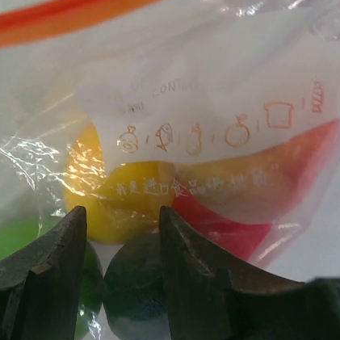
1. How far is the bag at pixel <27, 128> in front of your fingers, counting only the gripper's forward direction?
6.1 cm
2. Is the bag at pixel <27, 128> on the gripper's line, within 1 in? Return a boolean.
false
